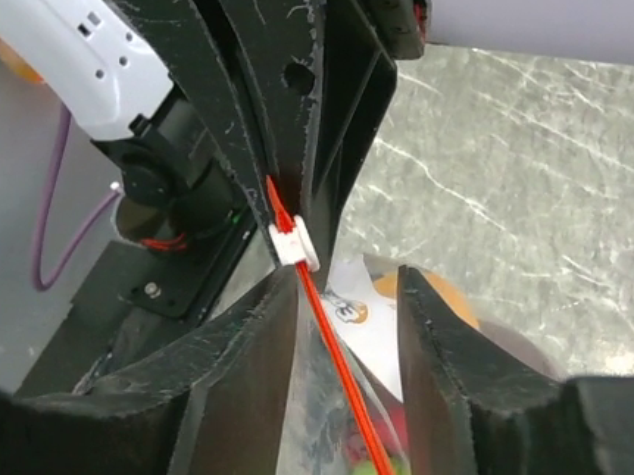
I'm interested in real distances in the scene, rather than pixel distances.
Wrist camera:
Can you measure point (459, 238) to point (159, 137)?
Answer: Going straight from point (459, 238) to point (159, 137) covers 0.238 m.
Can you measure point (315, 8) to point (63, 266)?
Answer: Going straight from point (315, 8) to point (63, 266) covers 0.496 m.
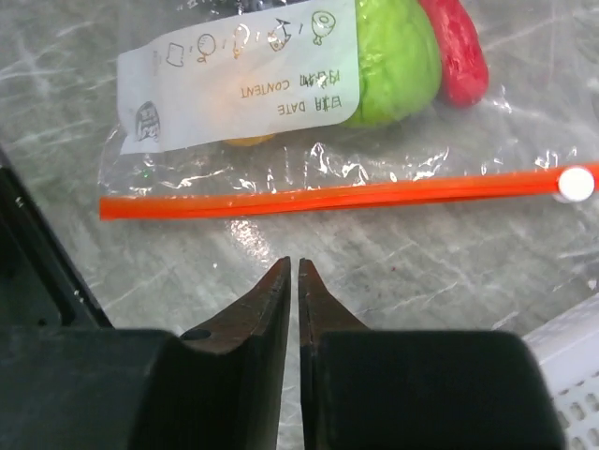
Can you measure point (430, 295) to point (241, 232)?
Answer: Going straight from point (430, 295) to point (241, 232) covers 0.120 m.
Can you measure point (95, 114) to point (16, 218)?
Answer: Going straight from point (95, 114) to point (16, 218) covers 0.089 m.
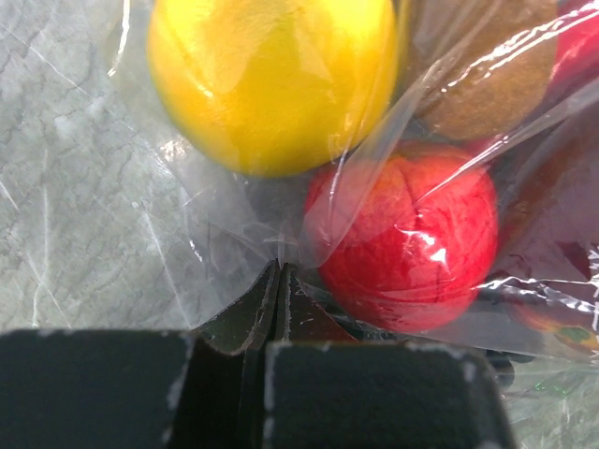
Can you measure point (361, 57) to point (444, 135)?
Answer: Going straight from point (361, 57) to point (444, 135) covers 0.052 m.
Can you measure point (296, 190) to point (471, 414)?
Answer: Going straight from point (296, 190) to point (471, 414) covers 0.127 m.
